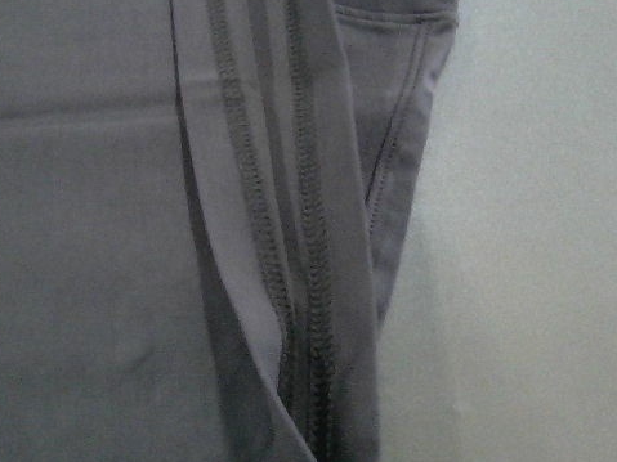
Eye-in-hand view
Does the cloth near column 294, row 416 sit beyond the 30 cm mark from the camera? Write 1 for yes and 0 for no.
Answer:
0
What depth would a depth sensor at the camera report for the spot at column 403, row 157? (in centimetres) Tell me briefly.
Answer:
Approximately 21.2 cm.
Give the 3D distance separating the cloth near column 294, row 416 and the spot at column 18, row 251. (in centimetres) Answer in a sentence.
Answer:
My estimate is 9.9 cm.
How far off is the spot at column 244, row 179 from the spot at column 414, row 426? (in centimetres) Tell me briefly.
Answer:
About 9.4 cm, straight-line.
